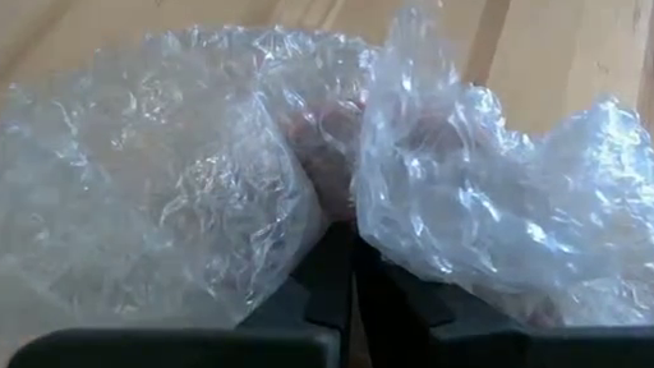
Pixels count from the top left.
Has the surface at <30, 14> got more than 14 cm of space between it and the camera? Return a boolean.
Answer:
true
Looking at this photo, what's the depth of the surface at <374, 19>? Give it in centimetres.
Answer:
approximately 23.1 cm
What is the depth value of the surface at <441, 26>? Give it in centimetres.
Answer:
approximately 23.6 cm
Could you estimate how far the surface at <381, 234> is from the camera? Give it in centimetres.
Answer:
approximately 8.6 cm
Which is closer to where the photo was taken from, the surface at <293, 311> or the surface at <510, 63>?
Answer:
the surface at <293, 311>
